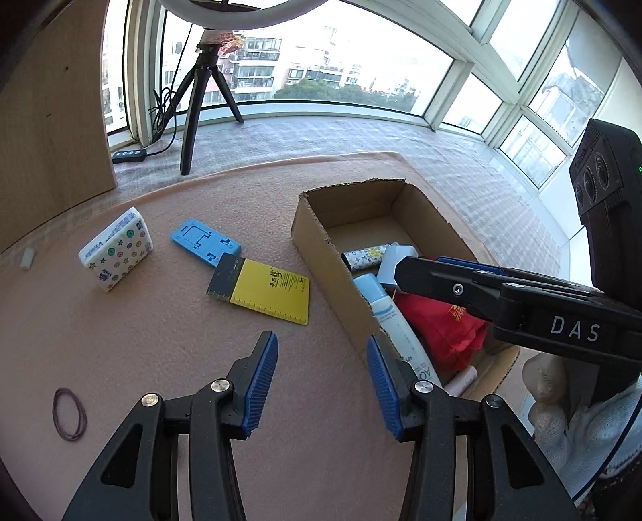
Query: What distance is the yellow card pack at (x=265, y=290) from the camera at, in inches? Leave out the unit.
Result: 9.0
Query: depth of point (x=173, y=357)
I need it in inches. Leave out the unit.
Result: 6.9
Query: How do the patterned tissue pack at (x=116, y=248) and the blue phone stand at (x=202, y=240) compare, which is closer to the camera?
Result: patterned tissue pack
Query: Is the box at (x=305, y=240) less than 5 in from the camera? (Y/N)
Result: N
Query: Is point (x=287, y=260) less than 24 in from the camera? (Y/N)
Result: Y
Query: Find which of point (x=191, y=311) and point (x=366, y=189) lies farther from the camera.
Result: point (x=366, y=189)
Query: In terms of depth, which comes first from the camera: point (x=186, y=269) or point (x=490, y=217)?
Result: point (x=186, y=269)
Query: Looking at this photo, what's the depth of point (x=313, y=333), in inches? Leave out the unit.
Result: 8.8
